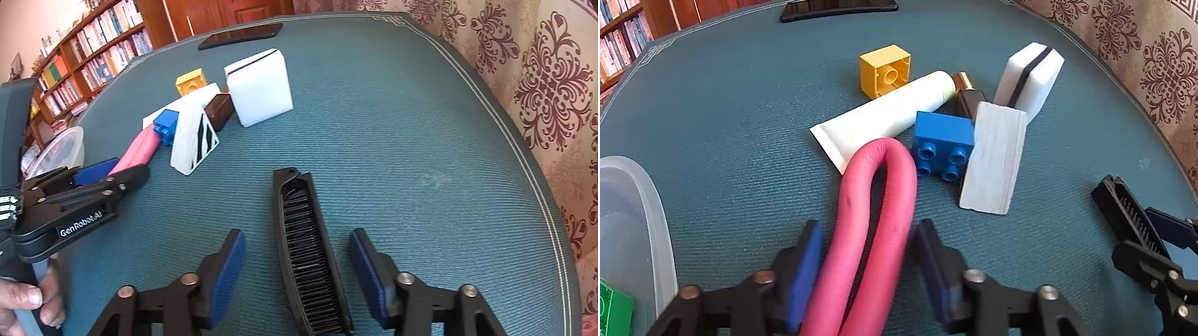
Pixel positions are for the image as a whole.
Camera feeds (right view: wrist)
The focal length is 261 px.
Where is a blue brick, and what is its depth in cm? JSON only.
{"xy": [943, 142], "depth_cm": 12.4}
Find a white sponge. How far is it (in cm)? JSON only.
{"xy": [1030, 81], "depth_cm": 13.2}
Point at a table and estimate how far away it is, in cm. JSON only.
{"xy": [725, 108], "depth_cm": 19.6}
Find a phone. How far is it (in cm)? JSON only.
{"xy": [840, 5], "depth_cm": 31.7}
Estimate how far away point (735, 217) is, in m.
0.13
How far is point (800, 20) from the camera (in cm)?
30.7
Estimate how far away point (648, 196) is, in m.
0.10
